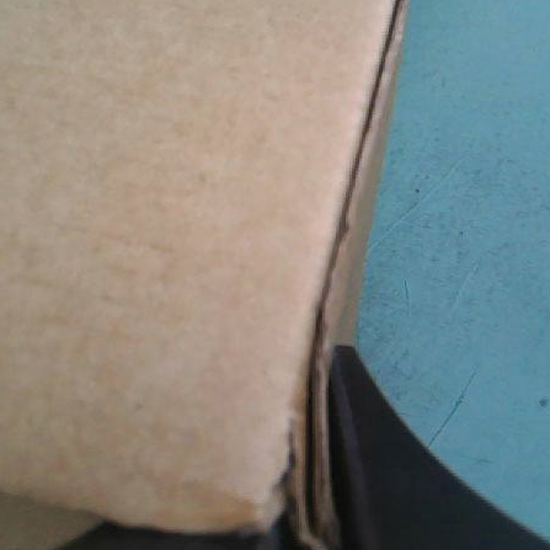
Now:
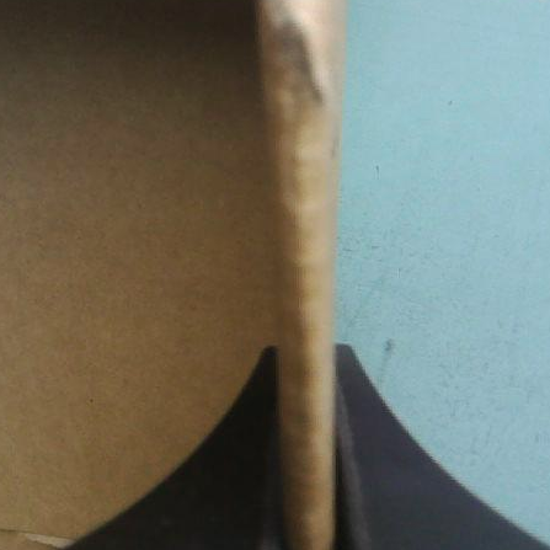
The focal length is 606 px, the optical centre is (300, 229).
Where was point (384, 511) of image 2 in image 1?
on the gripper
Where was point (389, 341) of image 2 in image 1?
out of view
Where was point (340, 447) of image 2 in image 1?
on the gripper
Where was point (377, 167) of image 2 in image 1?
out of view
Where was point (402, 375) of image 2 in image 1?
out of view
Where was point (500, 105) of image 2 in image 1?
out of view
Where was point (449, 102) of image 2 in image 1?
out of view
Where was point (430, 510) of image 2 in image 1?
on the gripper
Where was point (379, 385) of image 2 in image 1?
out of view
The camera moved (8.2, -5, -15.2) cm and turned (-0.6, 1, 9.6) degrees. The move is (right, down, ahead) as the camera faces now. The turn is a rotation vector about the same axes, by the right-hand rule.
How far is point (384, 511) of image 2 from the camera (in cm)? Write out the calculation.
Same point in image 1: it moves with the camera, so can't triangulate
Depth by eye ≈ 6.7 cm
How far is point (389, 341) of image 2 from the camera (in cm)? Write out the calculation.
Same point in image 1: out of view, so can't triangulate
Depth by eye ≈ 43.8 cm
